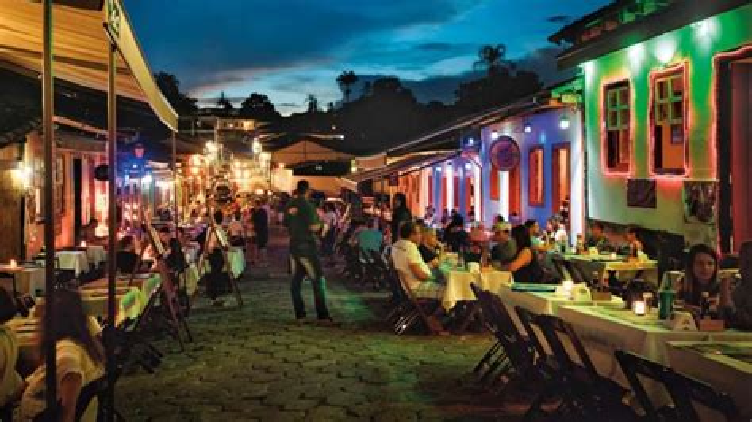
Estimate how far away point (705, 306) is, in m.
7.184
